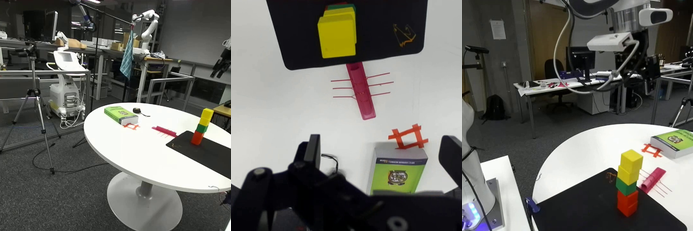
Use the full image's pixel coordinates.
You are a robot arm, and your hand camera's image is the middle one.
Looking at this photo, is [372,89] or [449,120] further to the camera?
[449,120]

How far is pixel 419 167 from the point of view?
772mm

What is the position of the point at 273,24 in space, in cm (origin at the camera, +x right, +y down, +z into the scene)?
(-17.7, -22.0, 56.1)

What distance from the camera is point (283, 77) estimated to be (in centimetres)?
64.6

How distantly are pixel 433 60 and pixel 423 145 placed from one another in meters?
0.30

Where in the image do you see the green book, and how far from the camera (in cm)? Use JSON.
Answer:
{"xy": [396, 178], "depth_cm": 78.5}

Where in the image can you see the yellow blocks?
(336, 39)

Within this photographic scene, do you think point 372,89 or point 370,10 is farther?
point 372,89

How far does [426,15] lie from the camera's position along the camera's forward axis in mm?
566

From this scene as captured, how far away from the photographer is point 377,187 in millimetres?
814

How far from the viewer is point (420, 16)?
0.56 meters

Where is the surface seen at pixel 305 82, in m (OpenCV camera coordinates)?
(-0.115, -0.093, 0.658)

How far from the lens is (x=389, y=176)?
78.0cm

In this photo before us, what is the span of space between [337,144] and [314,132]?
92 millimetres

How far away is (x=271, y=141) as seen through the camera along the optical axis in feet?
2.55

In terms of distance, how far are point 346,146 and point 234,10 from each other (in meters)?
0.51

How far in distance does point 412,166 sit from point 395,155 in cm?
6.6

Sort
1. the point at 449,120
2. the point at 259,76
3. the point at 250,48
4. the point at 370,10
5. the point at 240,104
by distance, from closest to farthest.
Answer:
the point at 370,10
the point at 250,48
the point at 259,76
the point at 240,104
the point at 449,120

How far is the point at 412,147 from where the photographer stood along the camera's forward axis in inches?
31.24
